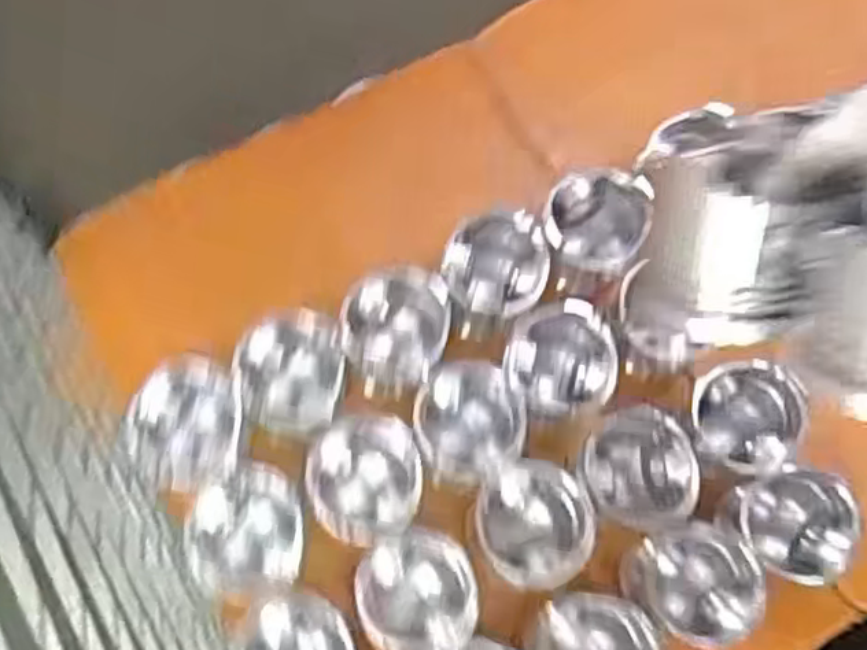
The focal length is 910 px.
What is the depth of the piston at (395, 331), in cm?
76.6
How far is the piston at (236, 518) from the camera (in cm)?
72.7
